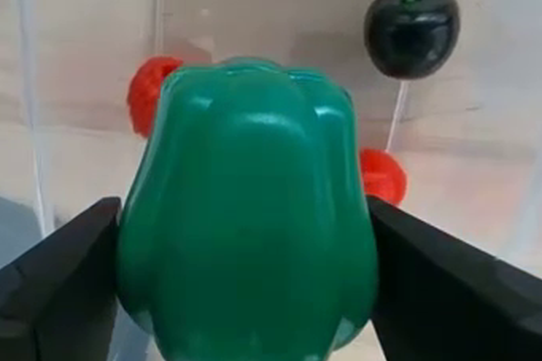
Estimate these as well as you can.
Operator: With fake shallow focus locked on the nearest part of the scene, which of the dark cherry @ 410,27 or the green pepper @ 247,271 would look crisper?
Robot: the green pepper
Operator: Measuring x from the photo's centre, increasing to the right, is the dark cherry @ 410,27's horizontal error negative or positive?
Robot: positive
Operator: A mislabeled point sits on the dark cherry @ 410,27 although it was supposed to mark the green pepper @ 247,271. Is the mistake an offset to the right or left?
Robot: right
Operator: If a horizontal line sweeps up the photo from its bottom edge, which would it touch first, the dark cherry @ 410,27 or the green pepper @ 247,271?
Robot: the green pepper
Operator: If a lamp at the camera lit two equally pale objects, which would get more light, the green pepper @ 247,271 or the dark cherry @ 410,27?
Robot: the green pepper
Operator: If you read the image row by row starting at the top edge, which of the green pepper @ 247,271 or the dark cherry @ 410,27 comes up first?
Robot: the dark cherry
